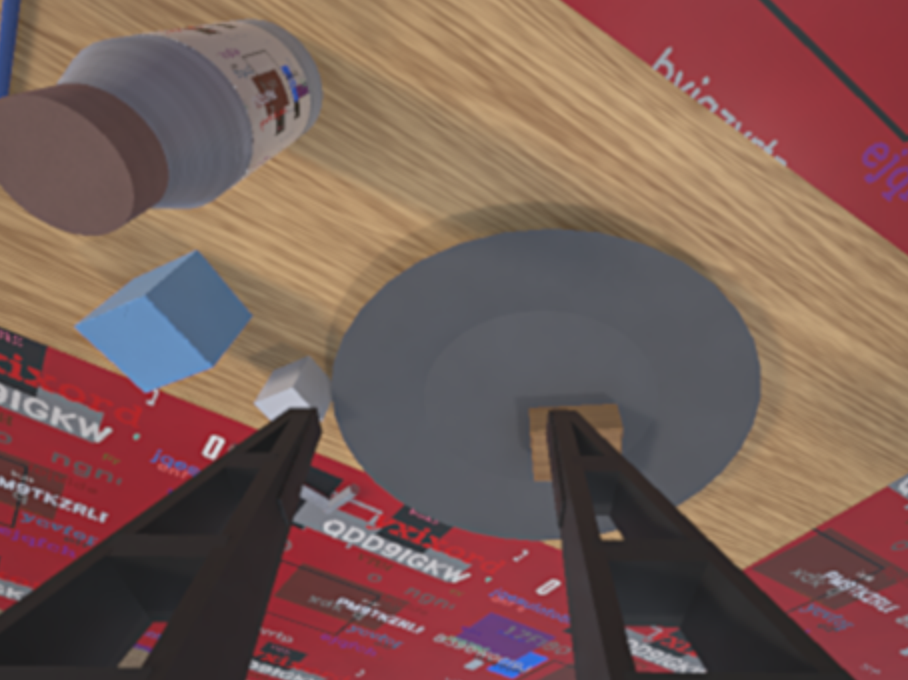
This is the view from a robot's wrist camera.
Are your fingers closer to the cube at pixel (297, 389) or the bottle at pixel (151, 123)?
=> The bottle.
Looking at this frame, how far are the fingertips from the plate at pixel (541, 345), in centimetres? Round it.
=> ~15 centimetres.
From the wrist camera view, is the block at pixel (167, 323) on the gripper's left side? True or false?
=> True.
